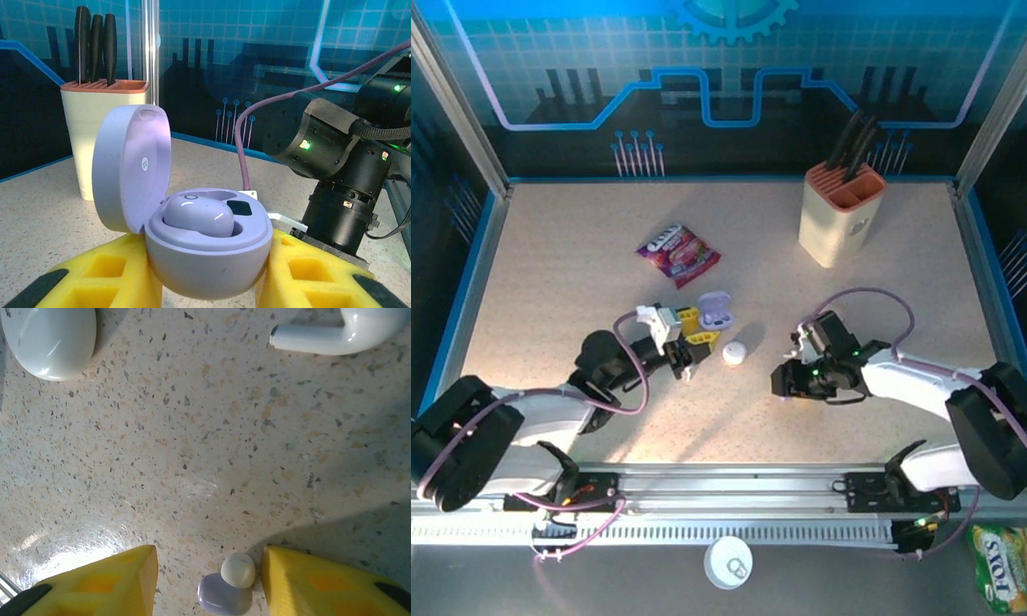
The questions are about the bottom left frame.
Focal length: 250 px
Find the distance between the lilac earbud @ <226, 593> and the camera. -> Roughly 9 centimeters
what correction lines the end effector up with the lilac earbud @ <226, 593>? horizontal and vertical -> 1 centimeter right / 1 centimeter down
